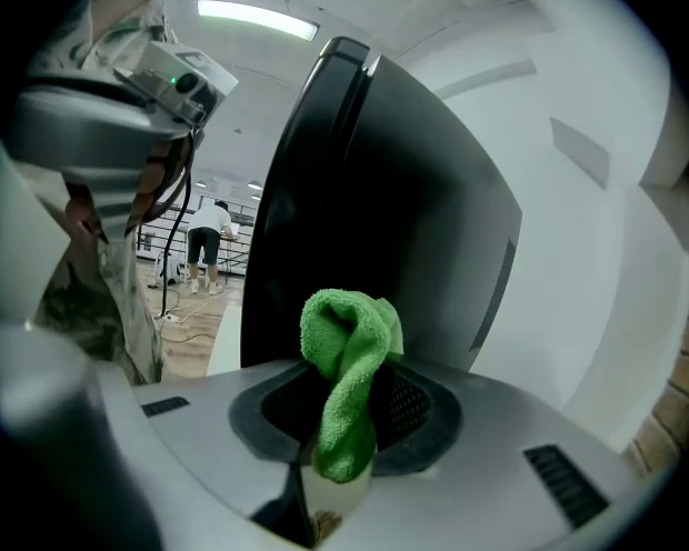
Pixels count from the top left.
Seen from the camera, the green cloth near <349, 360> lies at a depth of 8.5 cm.
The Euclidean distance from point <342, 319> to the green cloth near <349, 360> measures 2.3 cm.
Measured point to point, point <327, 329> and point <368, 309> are 2.5 cm apart.
